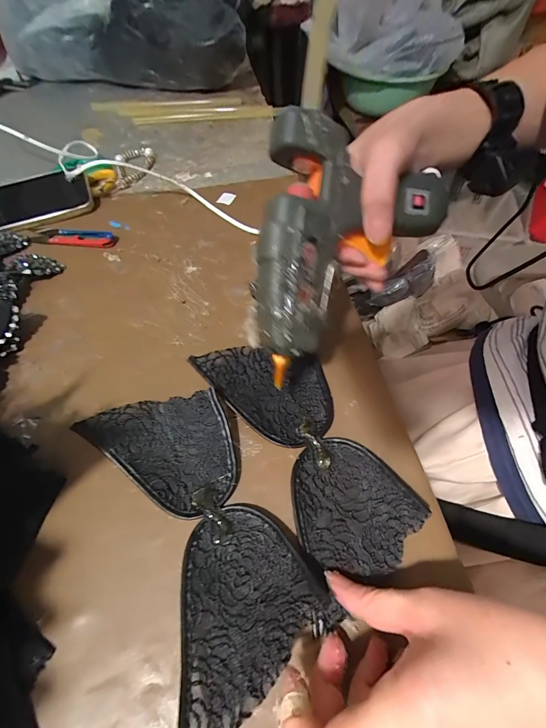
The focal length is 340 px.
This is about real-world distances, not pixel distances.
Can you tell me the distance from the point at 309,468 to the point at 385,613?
3.85 inches

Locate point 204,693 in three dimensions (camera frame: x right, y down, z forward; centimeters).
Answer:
(-3.5, 17.1, 17.5)

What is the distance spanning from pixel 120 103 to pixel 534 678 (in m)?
0.85

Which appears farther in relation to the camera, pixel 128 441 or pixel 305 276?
pixel 128 441

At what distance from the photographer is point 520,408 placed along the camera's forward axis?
304 mm

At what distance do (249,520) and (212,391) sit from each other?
9.7 centimetres

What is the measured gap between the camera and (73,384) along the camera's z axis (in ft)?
0.98

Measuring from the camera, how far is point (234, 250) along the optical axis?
0.39 metres

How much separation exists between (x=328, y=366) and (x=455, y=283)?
1046 mm

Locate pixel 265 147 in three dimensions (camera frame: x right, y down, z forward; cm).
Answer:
(-1.2, -33.4, 52.0)

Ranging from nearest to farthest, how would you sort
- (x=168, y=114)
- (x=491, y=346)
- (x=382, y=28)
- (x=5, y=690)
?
(x=5, y=690)
(x=491, y=346)
(x=168, y=114)
(x=382, y=28)

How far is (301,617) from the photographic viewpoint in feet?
0.62

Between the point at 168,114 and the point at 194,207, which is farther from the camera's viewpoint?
the point at 168,114

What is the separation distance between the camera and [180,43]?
59.8 cm

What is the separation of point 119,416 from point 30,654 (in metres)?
0.15

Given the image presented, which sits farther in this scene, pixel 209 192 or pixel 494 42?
pixel 494 42

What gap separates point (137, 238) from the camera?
408 mm

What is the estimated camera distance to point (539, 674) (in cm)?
13.3

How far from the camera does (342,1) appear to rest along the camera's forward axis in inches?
31.31

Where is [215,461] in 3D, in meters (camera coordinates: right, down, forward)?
(-0.043, 0.073, 0.255)

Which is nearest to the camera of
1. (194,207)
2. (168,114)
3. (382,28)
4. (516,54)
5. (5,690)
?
(5,690)

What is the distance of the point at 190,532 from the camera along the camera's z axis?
23.1cm

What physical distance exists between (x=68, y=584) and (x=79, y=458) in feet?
0.28
